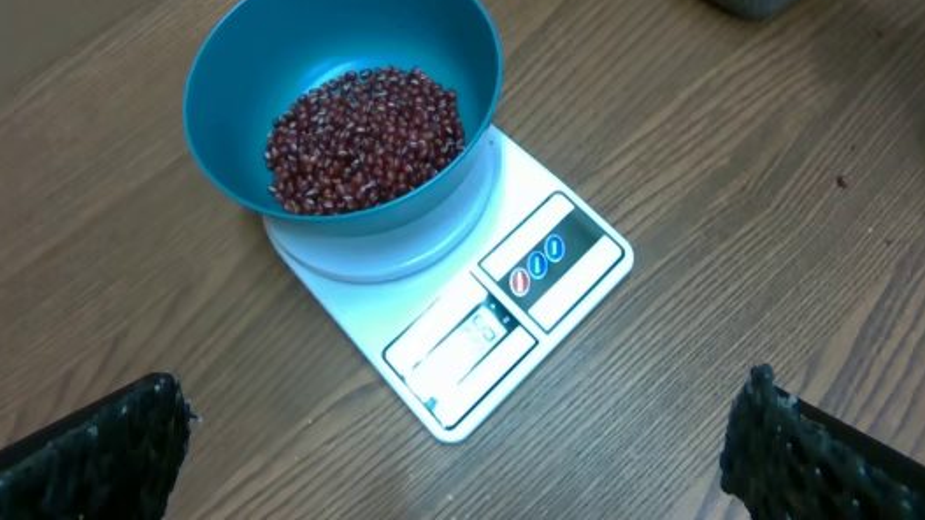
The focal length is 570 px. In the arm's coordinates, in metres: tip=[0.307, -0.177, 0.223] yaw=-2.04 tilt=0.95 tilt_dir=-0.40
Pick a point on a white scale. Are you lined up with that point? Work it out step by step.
White scale: at (457, 294)
Going straight down, the gripper lands at: (504, 475)
Offset right in the image: about -0.024 m
Offset up in the image: about 0.092 m
Image right, in the arm's axes = (cos(yaw), sin(yaw)) = (cos(-2.04), sin(-2.04)) = (-0.452, -0.892)
Image up, in the arm's axes = (-sin(yaw), cos(yaw)) = (0.892, -0.452)
Move = offset right * image right + offset up * image up = -0.024 * (-0.452, -0.892) + 0.092 * (0.892, -0.452) = (0.093, -0.020) m
Target = tip + move = (0.307, -0.177) + (0.093, -0.020) = (0.400, -0.197) m
Distance to move = sqrt(0.093^2 + (-0.020)^2) = 0.095 m
Lined up (within 0.02 m)? 0.095 >= 0.02, so no
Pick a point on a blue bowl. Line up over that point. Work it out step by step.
Blue bowl: at (364, 11)
Going straight down, the gripper lands at: (504, 475)
Offset right in the image: about -0.079 m
Offset up in the image: about 0.257 m
Image right, in the arm's axes = (cos(yaw), sin(yaw)) = (cos(-2.04), sin(-2.04)) = (-0.452, -0.892)
Image up, in the arm's axes = (-sin(yaw), cos(yaw)) = (0.892, -0.452)
Move = offset right * image right + offset up * image up = -0.079 * (-0.452, -0.892) + 0.257 * (0.892, -0.452) = (0.265, -0.046) m
Target = tip + move = (0.307, -0.177) + (0.265, -0.046) = (0.572, -0.223) m
Distance to move = sqrt(0.265^2 + (-0.046)^2) = 0.269 m
Lined up before the move (within 0.02 m)? 0.269 >= 0.02, so no
